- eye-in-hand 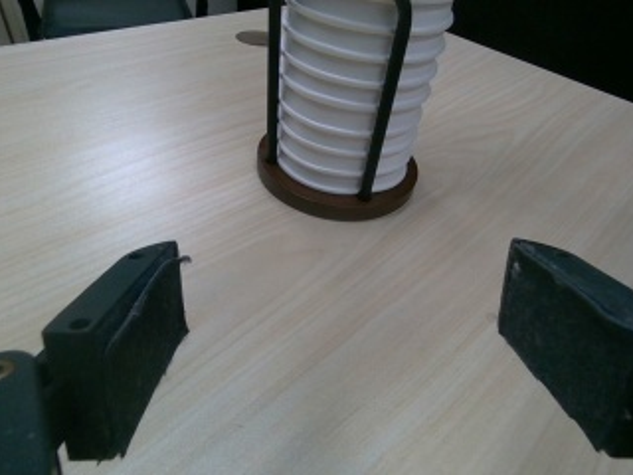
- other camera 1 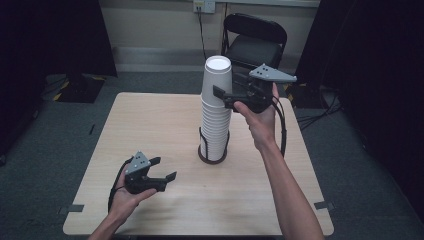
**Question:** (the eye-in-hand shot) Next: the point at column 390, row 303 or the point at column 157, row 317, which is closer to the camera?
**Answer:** the point at column 157, row 317

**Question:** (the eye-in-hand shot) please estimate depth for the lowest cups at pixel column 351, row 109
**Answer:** 0.218 m

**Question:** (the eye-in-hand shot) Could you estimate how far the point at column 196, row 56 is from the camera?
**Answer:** 0.412 m

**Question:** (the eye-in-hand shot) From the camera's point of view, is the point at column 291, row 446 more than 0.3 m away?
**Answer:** no

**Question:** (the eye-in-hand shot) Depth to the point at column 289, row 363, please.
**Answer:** 0.185 m

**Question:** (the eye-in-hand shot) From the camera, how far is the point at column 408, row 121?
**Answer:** 0.238 m

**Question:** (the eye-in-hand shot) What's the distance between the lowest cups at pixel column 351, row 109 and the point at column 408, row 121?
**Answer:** 0.039 m

